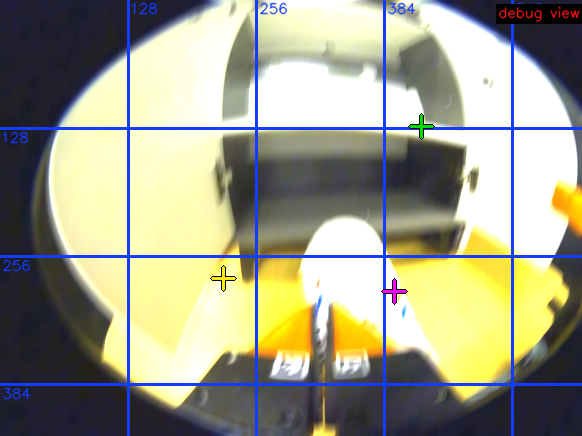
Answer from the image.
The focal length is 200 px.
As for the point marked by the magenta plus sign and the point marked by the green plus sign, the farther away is the point marked by the green plus sign.
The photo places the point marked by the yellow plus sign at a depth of 14.4in.
